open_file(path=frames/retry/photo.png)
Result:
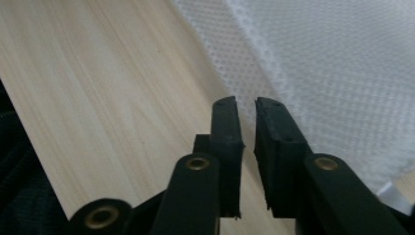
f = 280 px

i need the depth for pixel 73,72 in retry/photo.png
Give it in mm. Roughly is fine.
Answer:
183
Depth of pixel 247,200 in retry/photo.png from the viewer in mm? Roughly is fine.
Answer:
156
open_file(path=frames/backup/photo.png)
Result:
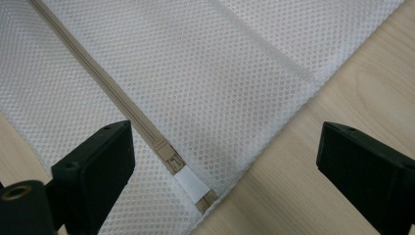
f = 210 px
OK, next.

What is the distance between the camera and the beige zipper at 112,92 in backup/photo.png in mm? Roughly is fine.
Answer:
176
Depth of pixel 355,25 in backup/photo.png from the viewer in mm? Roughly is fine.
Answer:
168
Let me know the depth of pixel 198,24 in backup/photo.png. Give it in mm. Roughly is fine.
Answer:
181
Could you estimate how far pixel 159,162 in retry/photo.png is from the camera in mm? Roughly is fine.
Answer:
166
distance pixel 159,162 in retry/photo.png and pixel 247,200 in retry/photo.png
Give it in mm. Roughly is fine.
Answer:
55
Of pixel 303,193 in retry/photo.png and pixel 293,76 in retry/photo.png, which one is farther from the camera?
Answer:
pixel 293,76 in retry/photo.png
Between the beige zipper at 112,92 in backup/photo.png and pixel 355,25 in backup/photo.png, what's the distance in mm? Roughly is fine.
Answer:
204
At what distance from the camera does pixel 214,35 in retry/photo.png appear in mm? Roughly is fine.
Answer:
170
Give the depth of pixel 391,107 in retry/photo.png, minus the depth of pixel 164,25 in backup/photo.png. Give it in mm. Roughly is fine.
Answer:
-37
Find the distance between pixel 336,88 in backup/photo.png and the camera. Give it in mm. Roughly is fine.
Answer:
161
